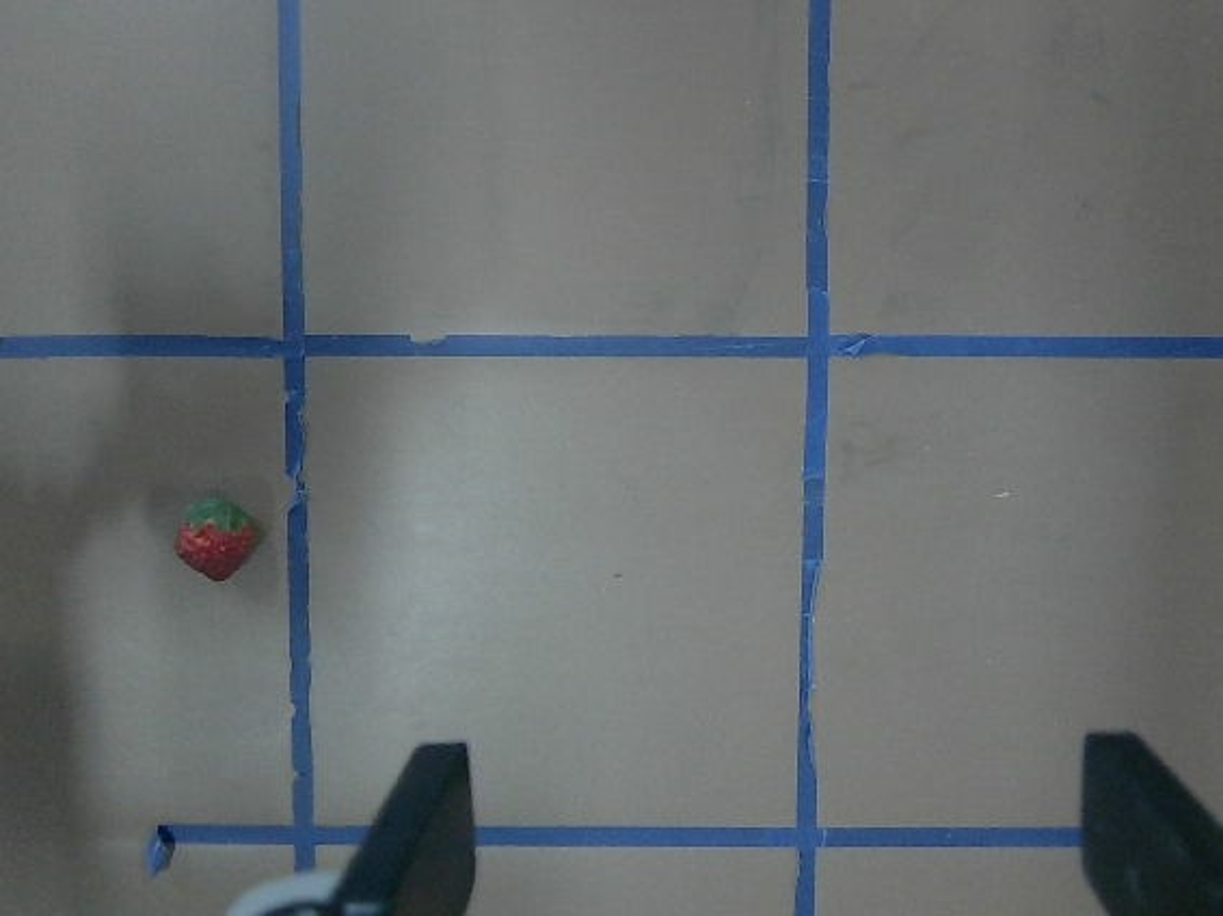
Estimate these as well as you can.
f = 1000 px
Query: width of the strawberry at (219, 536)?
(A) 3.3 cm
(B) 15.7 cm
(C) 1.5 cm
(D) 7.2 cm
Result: (A) 3.3 cm
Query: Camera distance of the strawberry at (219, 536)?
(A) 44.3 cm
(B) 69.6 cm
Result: (A) 44.3 cm
